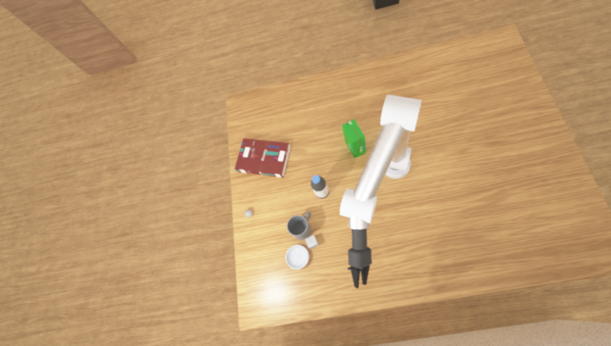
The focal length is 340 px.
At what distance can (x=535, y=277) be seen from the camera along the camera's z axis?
1199 millimetres

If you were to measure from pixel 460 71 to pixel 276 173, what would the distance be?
0.96 meters

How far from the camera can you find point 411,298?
125.4 centimetres

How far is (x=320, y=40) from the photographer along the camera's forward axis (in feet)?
9.06

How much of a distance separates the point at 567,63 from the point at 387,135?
6.783 feet

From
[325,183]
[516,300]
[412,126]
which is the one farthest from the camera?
[516,300]

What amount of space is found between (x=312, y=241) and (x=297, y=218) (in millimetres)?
112

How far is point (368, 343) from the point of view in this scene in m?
1.91

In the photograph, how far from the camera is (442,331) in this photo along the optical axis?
186.0cm

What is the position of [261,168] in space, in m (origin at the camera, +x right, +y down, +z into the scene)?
(-0.197, -0.021, 1.532)

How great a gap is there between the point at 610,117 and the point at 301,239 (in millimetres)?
2111

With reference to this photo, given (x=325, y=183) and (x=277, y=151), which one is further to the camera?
(x=277, y=151)

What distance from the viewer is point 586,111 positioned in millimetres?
2136

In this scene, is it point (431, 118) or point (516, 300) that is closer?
point (431, 118)

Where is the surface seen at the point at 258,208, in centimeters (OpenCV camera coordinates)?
(-20.9, 15.8, 150.3)

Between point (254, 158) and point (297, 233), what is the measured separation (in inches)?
15.86

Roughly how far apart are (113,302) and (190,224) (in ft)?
2.35

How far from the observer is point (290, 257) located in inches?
54.66

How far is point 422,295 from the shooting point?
124.9 cm

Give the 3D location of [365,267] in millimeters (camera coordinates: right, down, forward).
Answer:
(202, 315, 1136)

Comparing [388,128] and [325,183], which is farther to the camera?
[325,183]

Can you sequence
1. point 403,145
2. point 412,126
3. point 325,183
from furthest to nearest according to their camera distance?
point 325,183
point 403,145
point 412,126

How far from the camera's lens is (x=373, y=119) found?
1.55m
